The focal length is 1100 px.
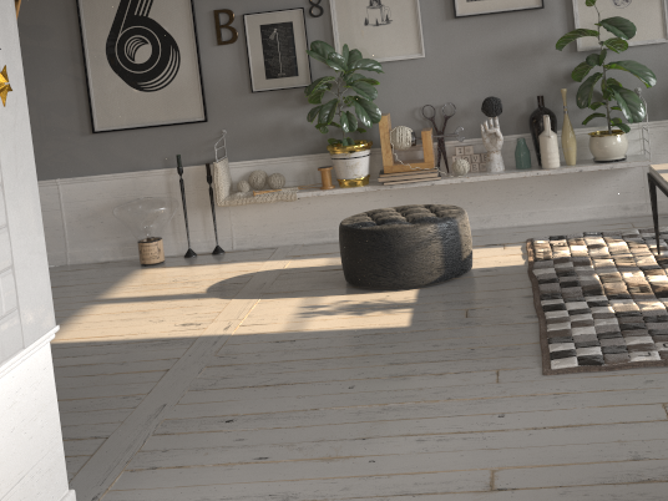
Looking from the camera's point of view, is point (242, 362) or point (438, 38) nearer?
point (242, 362)

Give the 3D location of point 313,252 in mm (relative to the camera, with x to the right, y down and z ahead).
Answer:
(-131, 8, 7151)

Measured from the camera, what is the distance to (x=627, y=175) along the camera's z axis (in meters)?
7.11

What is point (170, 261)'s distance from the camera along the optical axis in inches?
293

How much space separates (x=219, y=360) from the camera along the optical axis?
5046 mm

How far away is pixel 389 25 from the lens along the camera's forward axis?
709cm

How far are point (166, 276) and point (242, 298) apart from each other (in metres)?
0.99

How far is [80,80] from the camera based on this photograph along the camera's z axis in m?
7.48

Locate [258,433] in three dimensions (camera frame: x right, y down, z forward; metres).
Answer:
(-0.27, 0.65, 4.12)

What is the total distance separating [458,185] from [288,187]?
1125 mm

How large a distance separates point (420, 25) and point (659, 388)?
11.8 ft

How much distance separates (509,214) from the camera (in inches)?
286

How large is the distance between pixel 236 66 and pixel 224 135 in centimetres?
47

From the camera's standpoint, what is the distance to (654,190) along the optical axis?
584 centimetres

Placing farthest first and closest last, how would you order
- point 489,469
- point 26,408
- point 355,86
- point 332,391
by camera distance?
point 355,86
point 332,391
point 489,469
point 26,408

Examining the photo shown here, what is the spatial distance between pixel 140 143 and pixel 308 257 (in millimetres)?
1469

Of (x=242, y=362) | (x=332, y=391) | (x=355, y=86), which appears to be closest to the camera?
(x=332, y=391)

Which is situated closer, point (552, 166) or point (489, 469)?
point (489, 469)

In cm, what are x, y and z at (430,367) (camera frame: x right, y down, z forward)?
(39, 47, 461)

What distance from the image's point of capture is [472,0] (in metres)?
6.98

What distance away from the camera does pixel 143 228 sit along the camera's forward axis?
7222 millimetres

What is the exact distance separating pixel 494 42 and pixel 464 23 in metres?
0.23

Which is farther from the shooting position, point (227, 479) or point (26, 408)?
point (227, 479)
